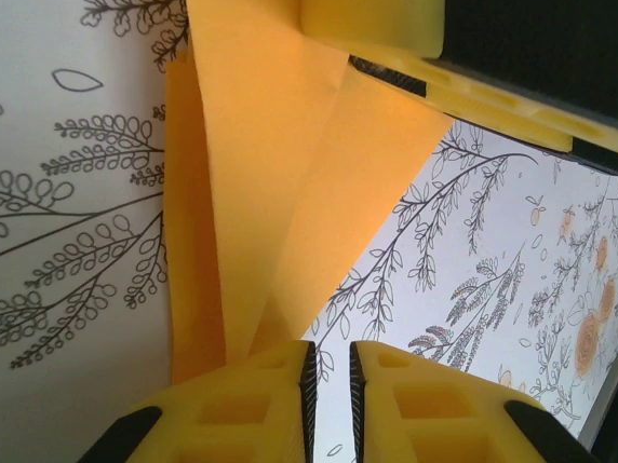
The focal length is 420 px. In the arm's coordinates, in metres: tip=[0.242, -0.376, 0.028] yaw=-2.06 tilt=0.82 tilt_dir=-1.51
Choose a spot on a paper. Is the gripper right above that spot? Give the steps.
Paper: pixel (278, 162)
Where the gripper would land: (303, 344)
Error right in the image ≈ -0.011 m
Error up in the image ≈ 0.044 m
Image right, in the arm's axes = (cos(yaw), sin(yaw)) = (cos(-2.06), sin(-2.06)) = (-0.470, -0.883)
Image up, in the arm's axes = (-sin(yaw), cos(yaw)) = (0.883, -0.470)
Move = error right × image right + error up × image up = -0.011 × (-0.470, -0.883) + 0.044 × (0.883, -0.470) = (0.044, -0.011) m
New position = tip + move = (0.242, -0.376) + (0.044, -0.011) = (0.286, -0.387) m
Distance to move = √(0.044² + (-0.011)²) = 0.045 m
Lined up (within 0.02 m)? 0.045 ≥ 0.02, so no
